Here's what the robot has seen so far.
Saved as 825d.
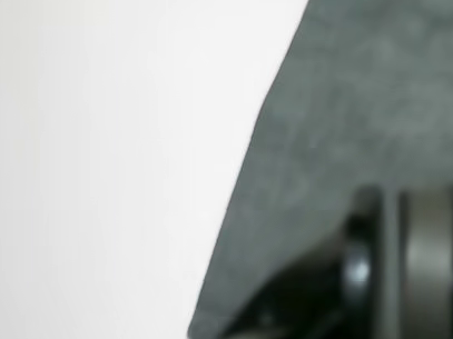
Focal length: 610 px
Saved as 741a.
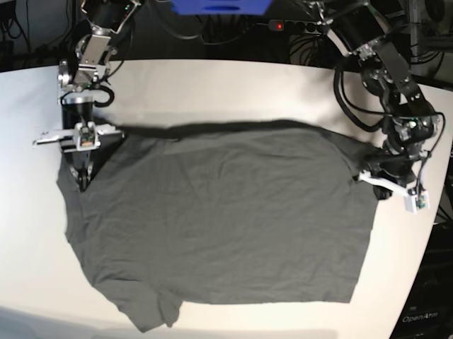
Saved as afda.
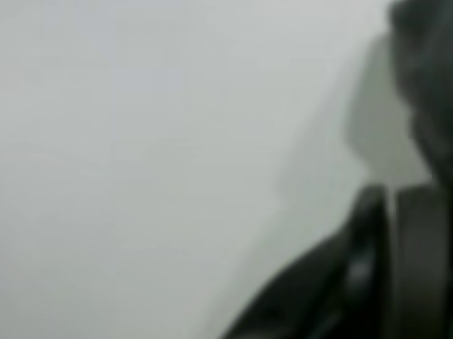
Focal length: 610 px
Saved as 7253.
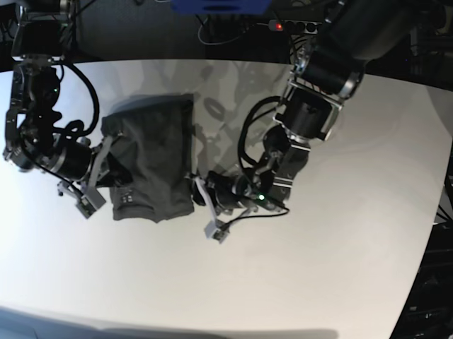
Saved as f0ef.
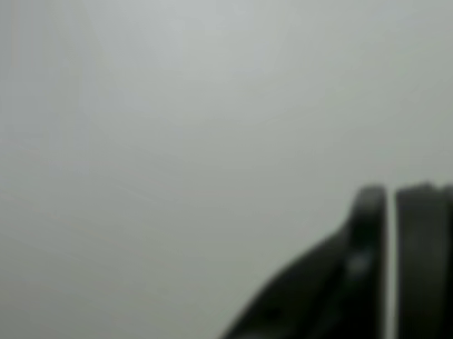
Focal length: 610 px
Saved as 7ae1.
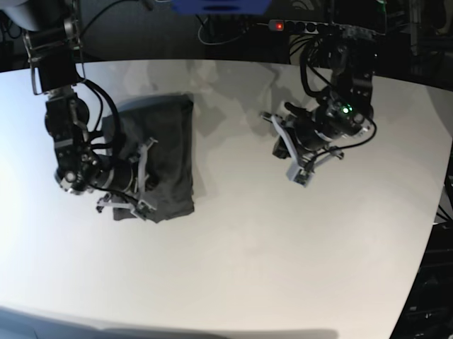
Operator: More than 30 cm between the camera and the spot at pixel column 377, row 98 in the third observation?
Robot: No.
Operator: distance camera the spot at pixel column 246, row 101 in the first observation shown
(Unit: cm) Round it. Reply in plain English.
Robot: Estimated at 26 cm.
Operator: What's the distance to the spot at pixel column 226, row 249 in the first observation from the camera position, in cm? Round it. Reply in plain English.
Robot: 24 cm.
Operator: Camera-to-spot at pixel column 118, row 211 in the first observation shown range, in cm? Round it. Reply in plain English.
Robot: Maybe 25 cm.
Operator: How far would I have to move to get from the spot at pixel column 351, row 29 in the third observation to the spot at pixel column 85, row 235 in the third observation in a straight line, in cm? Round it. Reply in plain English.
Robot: The distance is about 6 cm.
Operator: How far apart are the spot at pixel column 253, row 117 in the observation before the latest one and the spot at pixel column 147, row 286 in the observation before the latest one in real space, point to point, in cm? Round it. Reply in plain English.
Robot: I'd say 5 cm.
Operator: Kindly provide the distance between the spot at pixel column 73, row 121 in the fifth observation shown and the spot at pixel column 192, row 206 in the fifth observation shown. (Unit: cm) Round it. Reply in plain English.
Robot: That's roughly 3 cm.
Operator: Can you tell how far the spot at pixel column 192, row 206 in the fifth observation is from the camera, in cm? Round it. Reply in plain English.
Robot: Roughly 16 cm from the viewpoint.
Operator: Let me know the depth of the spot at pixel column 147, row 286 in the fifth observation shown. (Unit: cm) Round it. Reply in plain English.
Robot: Roughly 16 cm from the viewpoint.
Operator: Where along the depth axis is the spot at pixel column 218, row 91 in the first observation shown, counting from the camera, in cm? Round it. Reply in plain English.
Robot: About 26 cm.
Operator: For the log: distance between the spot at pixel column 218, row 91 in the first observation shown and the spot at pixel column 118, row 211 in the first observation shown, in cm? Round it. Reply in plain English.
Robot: About 6 cm apart.
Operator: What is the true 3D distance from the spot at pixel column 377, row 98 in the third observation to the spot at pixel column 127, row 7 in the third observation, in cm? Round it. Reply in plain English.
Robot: ~5 cm
